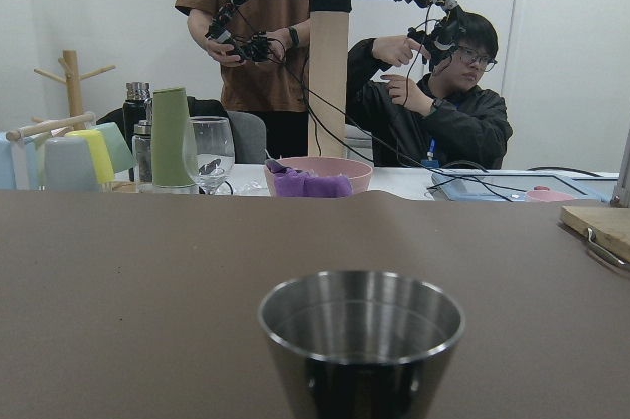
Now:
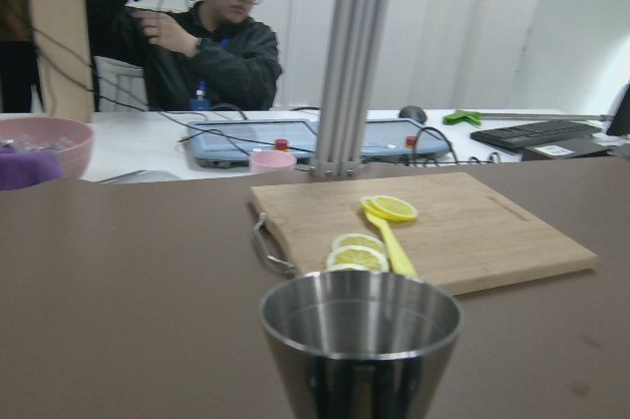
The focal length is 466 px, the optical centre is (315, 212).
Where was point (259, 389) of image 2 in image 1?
out of view
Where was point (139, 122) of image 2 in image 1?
[382, 175]
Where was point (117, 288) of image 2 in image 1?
[470, 272]
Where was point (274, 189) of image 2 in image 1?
[589, 210]
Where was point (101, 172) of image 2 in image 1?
hidden
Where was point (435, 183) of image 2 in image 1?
out of view
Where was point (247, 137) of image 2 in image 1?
[502, 185]
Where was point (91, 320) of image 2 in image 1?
[461, 293]
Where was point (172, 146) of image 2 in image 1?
[421, 193]
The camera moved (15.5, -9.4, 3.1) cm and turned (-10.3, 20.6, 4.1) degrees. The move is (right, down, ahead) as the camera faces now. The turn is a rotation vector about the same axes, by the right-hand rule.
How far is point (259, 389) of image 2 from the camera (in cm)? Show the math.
In image 1: out of view, so can't triangulate
Depth by eye ≈ 32.4 cm
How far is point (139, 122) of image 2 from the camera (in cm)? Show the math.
In image 1: (382, 175)
Lens distortion: small
Corrected for the turn = (382, 175) rotated by (10.3, -20.6, -4.1) degrees = (205, 88)
Shift in x = 205 - 139 = 66 px
Pixels from centre = 205 - 315 = -110 px
Depth = (focal length * move right - pixels from centre * move ahead) / shift = (466 * 15.5 - (-110) * 3.1) / 66 = (7223 - (-341)) / 66 = 7564 / 66 = 114.6 cm
